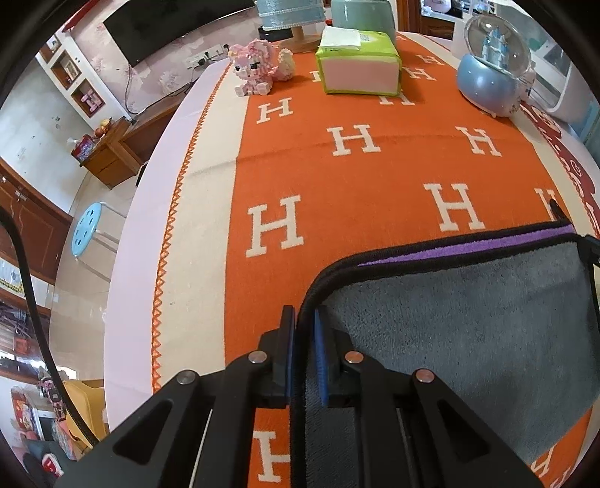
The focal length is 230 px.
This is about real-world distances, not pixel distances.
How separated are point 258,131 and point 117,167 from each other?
85.18 inches

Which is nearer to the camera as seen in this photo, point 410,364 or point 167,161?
point 410,364

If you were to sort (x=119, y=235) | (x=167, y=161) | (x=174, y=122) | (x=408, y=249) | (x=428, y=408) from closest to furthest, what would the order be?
(x=428, y=408), (x=408, y=249), (x=167, y=161), (x=174, y=122), (x=119, y=235)

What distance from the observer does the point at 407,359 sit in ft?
0.361

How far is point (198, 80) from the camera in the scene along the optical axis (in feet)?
1.309

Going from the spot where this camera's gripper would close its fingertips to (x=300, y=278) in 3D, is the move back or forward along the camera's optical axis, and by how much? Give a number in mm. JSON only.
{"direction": "forward", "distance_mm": 28}

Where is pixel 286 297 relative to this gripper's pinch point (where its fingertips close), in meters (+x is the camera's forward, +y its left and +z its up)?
(0.025, 0.008, 0.005)

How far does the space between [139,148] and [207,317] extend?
2.169 metres

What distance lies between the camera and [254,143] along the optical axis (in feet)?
0.748

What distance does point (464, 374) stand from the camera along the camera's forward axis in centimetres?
9.6

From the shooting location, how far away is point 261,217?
7.32 inches

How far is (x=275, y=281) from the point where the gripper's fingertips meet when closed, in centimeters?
3.8

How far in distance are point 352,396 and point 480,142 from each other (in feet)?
0.891

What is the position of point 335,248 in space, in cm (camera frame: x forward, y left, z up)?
(16.2, -2.6, 0.4)

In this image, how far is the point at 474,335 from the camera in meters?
0.104

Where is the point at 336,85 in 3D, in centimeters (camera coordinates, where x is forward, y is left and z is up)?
(22.9, -4.6, 21.0)

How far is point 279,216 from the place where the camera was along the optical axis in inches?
7.19

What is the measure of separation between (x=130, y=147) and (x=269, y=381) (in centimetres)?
230.3

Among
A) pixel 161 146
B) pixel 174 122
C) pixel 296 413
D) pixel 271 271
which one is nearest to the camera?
pixel 296 413

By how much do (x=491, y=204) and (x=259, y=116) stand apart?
27.3 centimetres

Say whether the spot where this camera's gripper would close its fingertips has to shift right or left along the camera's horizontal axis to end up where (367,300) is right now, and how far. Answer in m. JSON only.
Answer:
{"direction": "right", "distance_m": 0.039}

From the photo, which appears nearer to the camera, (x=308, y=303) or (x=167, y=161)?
(x=308, y=303)

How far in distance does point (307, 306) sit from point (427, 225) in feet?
0.355

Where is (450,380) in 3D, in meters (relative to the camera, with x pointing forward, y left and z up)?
(0.098, -0.088, -0.074)

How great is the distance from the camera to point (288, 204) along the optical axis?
18.5 cm

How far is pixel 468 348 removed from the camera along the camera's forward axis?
0.102 m

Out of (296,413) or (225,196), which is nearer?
(296,413)
